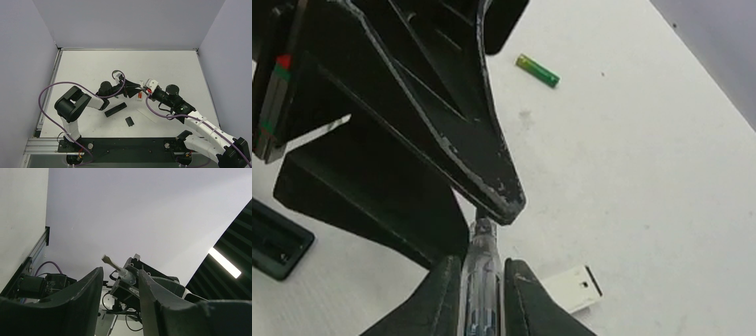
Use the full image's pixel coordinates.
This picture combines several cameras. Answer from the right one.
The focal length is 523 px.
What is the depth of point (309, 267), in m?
0.34
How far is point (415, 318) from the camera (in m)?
0.10
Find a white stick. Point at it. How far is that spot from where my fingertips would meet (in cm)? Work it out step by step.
Where the fingertips would meet: at (481, 272), depth ≈ 14.9 cm
White stick: at (572, 286), depth ≈ 37.0 cm
Forward = object depth − fingertip depth = 37.0 − 14.9 = 22.1 cm
Right of the fingertips ≈ 6.1 cm
Down from the fingertips ≈ 3.7 cm
Total distance = √(forward² + right² + down²) = √(22.1² + 6.1² + 3.7²) = 23.2 cm
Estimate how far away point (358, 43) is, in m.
0.15
